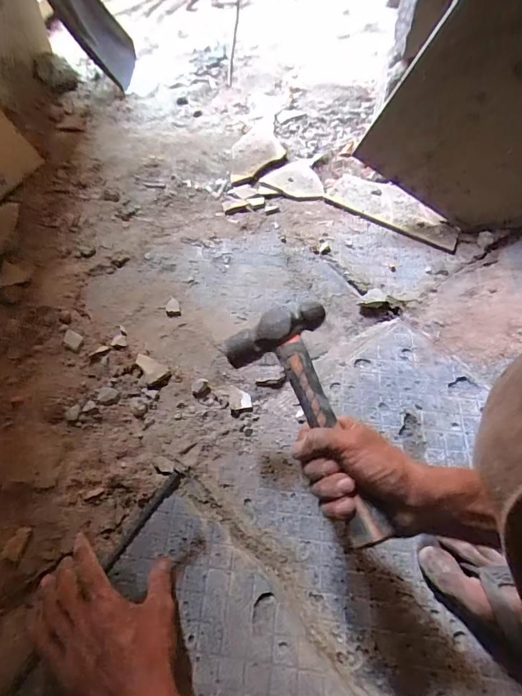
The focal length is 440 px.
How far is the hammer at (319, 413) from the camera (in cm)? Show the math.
Edges: (248, 327), (390, 537)
Actual size across the view ~ 25.1 cm
Size in pixels = sqrt((390 - 248)**2 + (537 - 327)**2) = 254 px
Depth = focal length * actual size / size in pixels = 440 * 25.1 / 254 = 43.5 cm
